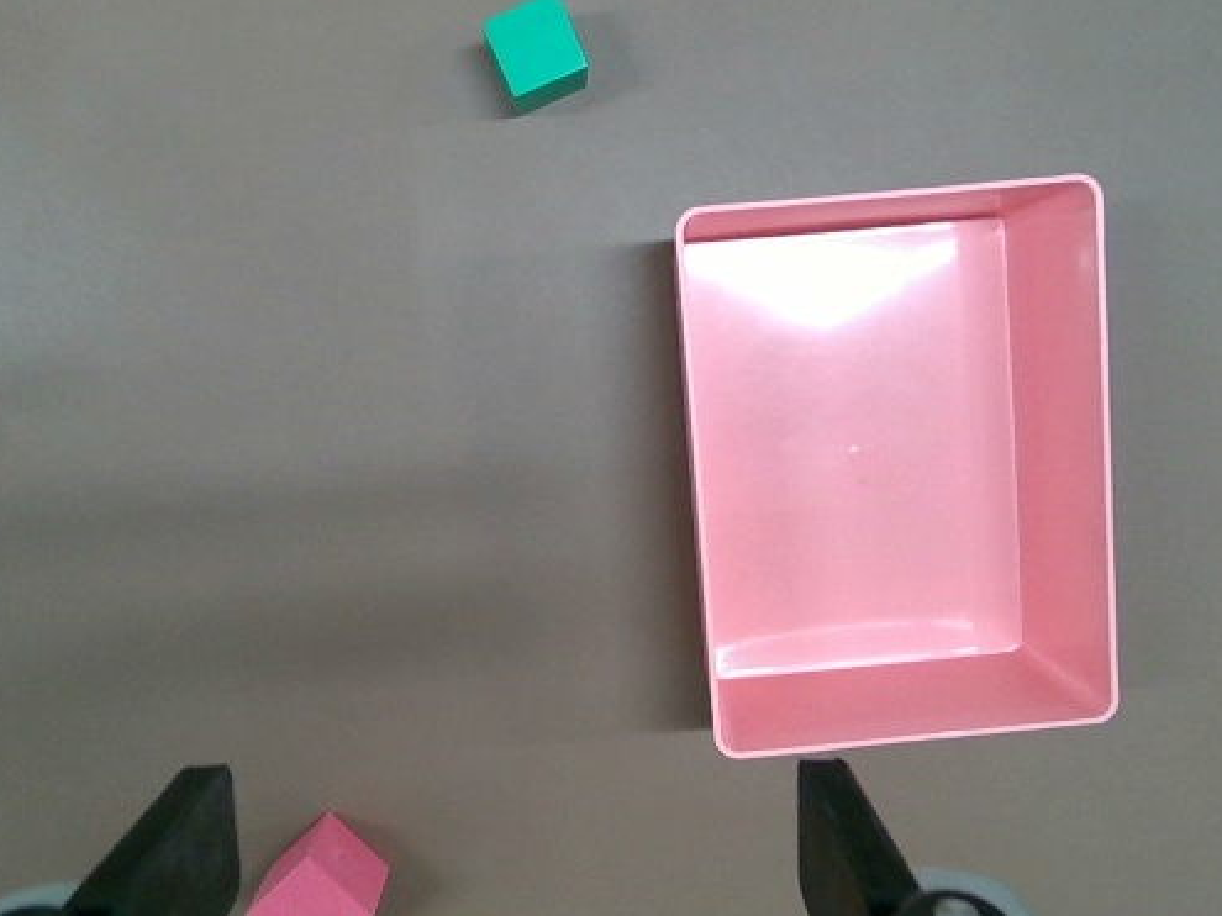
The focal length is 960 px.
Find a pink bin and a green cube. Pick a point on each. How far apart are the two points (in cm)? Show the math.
Pink bin: pixel (897, 351), depth ≈ 63.7 cm
Green cube: pixel (534, 43), depth ≈ 56.8 cm
Gap across the image ≈ 29.8 cm
Depth gap = 63.7 - 56.8 = 6.9 cm
Distance = √(gap across the image² + depth gap²) = √(29.8² + 6.9²) = 30.6 cm
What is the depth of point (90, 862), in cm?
66.8
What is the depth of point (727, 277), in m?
0.629
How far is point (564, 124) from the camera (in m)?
0.618
